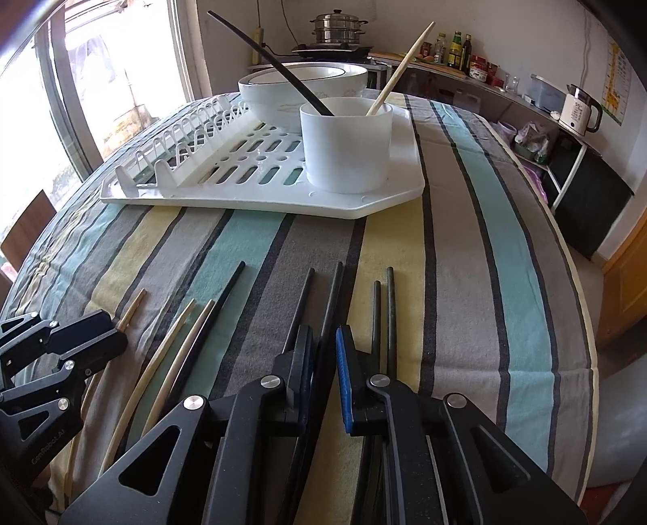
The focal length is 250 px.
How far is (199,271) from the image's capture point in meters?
0.155

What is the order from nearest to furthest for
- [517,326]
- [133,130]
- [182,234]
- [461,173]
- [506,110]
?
[517,326] → [182,234] → [461,173] → [506,110] → [133,130]

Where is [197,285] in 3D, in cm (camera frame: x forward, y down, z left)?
(14.9, 0.9, 8.2)

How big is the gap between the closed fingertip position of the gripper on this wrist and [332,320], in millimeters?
12

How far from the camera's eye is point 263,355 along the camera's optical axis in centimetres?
12.3

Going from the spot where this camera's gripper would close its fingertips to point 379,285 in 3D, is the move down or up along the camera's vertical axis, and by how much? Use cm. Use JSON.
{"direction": "up", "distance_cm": 2.8}

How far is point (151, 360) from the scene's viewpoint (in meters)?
0.115

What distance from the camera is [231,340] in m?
0.128

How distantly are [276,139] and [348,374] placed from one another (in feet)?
0.867

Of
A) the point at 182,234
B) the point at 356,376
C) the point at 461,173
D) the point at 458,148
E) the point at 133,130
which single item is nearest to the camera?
the point at 356,376

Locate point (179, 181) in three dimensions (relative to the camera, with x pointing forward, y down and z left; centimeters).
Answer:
(20.7, -8.8, 14.1)

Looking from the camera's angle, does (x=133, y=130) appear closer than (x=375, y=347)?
No

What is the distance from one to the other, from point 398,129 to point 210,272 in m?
0.263

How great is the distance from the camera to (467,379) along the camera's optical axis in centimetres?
10.9

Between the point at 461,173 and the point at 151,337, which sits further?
the point at 461,173

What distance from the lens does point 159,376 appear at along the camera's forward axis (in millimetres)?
112

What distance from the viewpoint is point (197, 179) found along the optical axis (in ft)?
0.697

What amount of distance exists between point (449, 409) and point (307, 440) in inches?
2.79

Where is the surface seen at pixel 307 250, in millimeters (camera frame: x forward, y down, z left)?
(163, -13, 10)

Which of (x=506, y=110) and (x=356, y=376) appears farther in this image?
(x=506, y=110)

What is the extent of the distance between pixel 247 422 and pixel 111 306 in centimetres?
16.3

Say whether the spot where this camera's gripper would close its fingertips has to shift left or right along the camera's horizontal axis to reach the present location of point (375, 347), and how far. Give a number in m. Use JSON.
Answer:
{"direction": "right", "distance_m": 0.027}

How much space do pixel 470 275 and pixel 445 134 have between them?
252mm

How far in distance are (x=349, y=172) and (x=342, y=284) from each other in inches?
3.07

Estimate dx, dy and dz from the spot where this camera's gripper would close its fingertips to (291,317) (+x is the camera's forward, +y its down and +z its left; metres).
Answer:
(0.006, -0.011, 0.018)

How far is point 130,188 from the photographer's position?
0.212m

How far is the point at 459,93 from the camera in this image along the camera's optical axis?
3.046ft
